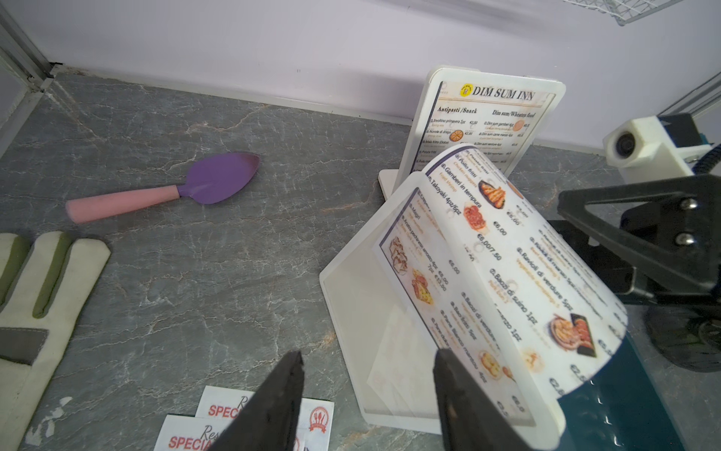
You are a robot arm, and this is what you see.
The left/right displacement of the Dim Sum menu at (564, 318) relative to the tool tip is one hundred twelve millimetres right.
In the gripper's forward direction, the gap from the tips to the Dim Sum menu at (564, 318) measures forty-one millimetres.
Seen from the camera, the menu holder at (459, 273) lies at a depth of one hundred sixty-one millimetres.
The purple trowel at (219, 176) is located three hundred sixty millimetres from the end effector's fingertips.
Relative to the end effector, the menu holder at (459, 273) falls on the right.
